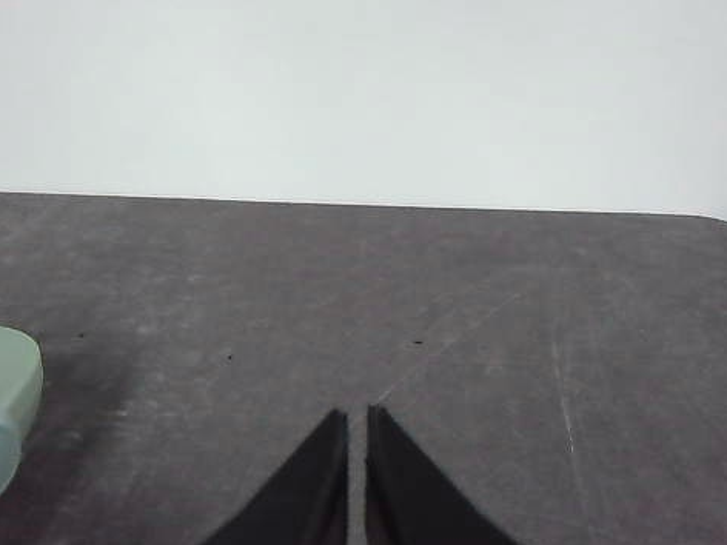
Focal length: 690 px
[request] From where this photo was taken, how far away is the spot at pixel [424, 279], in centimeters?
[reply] 57 cm.
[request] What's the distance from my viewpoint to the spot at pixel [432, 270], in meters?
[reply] 0.59 m.
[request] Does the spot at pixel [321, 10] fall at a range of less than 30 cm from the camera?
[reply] No.
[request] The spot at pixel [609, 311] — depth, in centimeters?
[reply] 54 cm.
